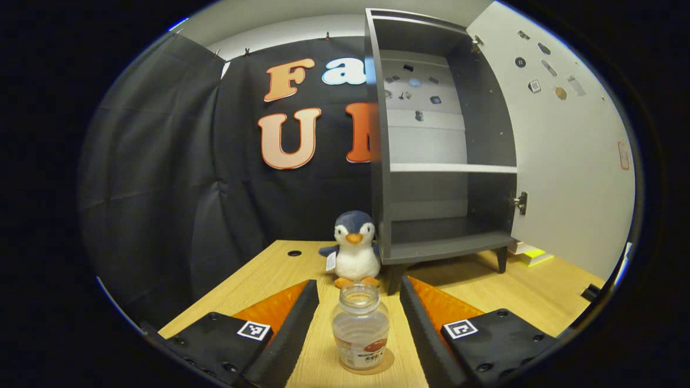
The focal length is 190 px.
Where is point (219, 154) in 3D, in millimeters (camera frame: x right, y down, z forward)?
(-638, -228, 787)

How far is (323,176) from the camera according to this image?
796 millimetres

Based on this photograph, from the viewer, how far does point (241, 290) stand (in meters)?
0.403

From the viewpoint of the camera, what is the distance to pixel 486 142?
17.89 inches

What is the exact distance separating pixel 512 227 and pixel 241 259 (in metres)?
1.130

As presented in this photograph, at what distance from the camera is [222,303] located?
0.330 m

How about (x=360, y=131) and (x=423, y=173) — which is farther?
(x=360, y=131)

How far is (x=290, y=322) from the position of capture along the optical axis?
3.16 inches

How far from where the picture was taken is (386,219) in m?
0.351

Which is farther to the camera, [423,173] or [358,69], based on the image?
[358,69]

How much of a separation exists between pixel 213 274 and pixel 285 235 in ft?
1.505

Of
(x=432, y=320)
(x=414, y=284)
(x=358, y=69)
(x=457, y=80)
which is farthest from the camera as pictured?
(x=358, y=69)

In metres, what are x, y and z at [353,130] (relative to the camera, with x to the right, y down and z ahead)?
(0.032, -0.306, 0.757)

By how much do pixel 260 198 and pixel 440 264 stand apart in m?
0.828

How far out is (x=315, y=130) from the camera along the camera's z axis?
780 millimetres

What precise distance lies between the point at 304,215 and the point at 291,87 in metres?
0.734

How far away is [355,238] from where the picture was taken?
0.423 meters
